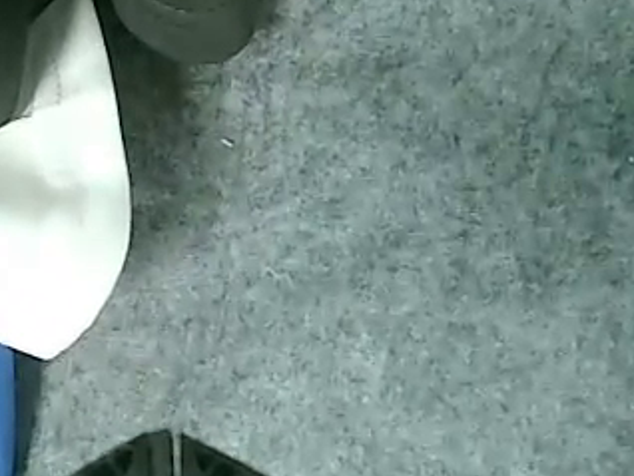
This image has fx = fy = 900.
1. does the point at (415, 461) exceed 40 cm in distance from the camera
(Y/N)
N
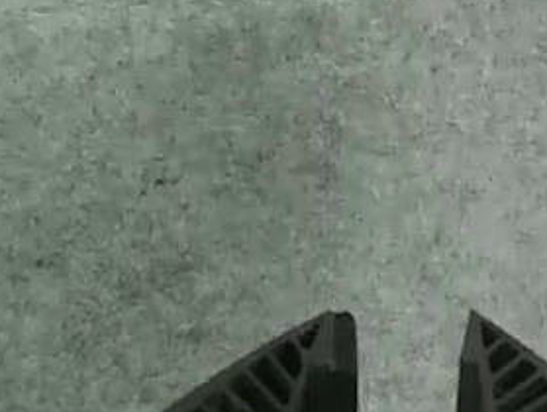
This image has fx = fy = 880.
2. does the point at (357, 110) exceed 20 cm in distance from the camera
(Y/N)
Y
